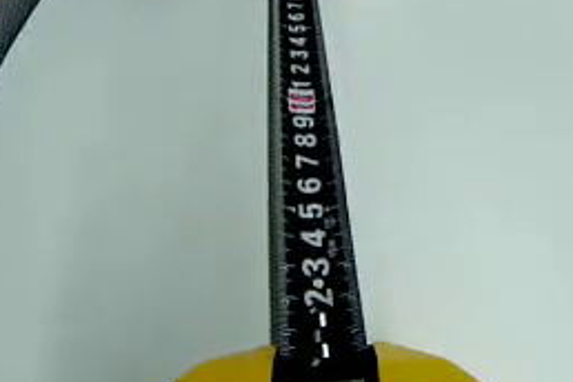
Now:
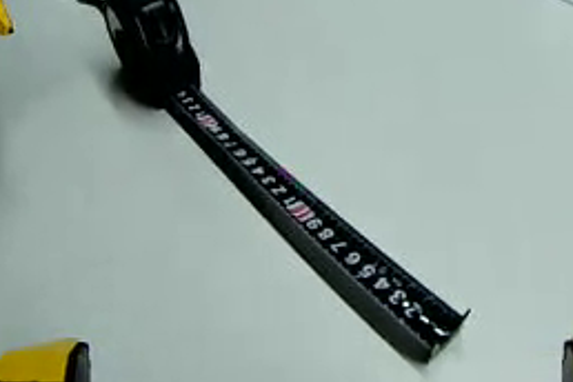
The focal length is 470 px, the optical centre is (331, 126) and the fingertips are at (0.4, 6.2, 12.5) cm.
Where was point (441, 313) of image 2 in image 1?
[344, 324]
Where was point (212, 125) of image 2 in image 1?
out of view
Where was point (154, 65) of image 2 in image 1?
out of view
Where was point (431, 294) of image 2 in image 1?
[354, 293]
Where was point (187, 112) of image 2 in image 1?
out of view
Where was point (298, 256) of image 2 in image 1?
[266, 152]
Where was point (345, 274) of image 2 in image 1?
[279, 198]
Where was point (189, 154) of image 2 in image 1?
[256, 12]
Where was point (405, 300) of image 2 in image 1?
[320, 278]
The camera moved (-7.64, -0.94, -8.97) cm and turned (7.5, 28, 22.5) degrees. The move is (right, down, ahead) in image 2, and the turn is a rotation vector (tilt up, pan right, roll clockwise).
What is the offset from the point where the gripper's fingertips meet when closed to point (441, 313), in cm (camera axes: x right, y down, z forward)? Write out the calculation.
In image 1: (344, 324)
Lens distortion: noticeable, but triangulation still works here
Corrected for the turn = (344, 324) rotated by (-7.5, -28, -22.5) degrees = (202, 443)
Shift in x = 202 − 441 = -239 px
Pixels from centre = 202 − 331 = -129 px
Depth = (focal length × move right − pixels from centre × move ahead) / shift = (470 × (-7.64) − (-129) × (-8.97)) / (-239) = (-3590.8 − 1157.13) / (-239) = -4747.93 / (-239) = 19.9 cm
Right of the camera ≈ 5.0 cm
Down from the camera ≈ 8.6 cm
Offset = (right, down, depth) − fingertips = (5.0, 8.6, 19.9) − (0.4, 6.2, 12.5) = (4.6, 2.4, 7.4) cm
Between the fingers? no
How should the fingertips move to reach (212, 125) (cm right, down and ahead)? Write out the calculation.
In image 1: out of view, so can't triangulate
Depth ≈ 30.1 cm
Right of the camera ≈ -7.8 cm
Down from the camera ≈ 0.0 cm
Offset = (right, down, depth) − fingertips = (-7.8, 0.0, 30.1) − (0.4, 6.2, 12.5) = (-8.2, -6.2, 17.6) cm
Between the fingers? no
